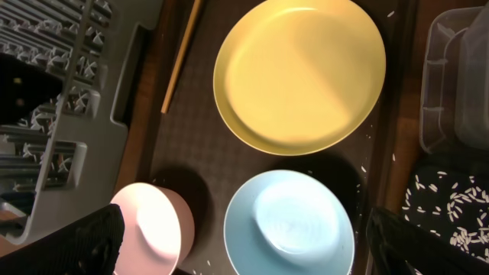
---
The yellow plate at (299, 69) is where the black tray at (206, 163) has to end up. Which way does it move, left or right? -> Right
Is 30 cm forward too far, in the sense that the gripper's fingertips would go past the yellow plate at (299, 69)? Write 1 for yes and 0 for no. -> 1
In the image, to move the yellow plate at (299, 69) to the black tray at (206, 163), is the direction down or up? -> Down
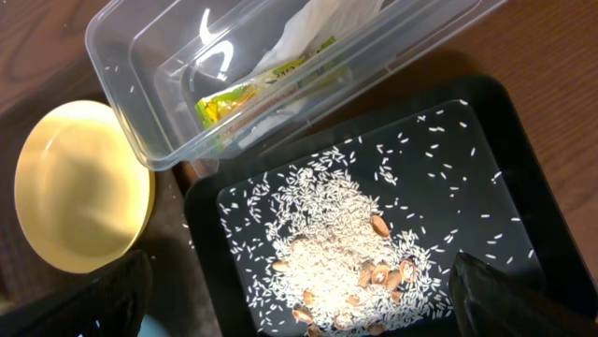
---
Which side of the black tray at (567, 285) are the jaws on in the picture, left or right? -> Left
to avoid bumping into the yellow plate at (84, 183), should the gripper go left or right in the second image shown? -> Right
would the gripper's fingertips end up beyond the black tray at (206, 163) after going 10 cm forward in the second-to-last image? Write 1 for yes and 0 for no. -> 0
